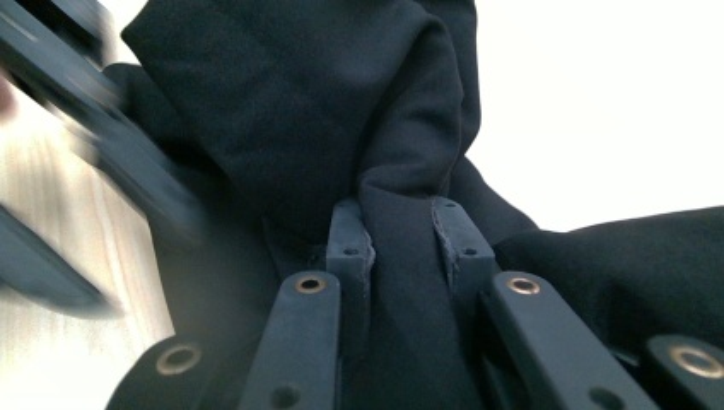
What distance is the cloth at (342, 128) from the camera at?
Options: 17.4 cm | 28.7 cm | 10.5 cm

10.5 cm

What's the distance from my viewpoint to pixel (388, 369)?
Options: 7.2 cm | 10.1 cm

7.2 cm

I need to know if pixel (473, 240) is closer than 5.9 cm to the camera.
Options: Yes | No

No

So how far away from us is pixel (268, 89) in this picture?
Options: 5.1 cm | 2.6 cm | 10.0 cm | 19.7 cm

10.0 cm

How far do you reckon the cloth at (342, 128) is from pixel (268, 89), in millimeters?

22 mm

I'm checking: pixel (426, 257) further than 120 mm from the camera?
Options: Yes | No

No

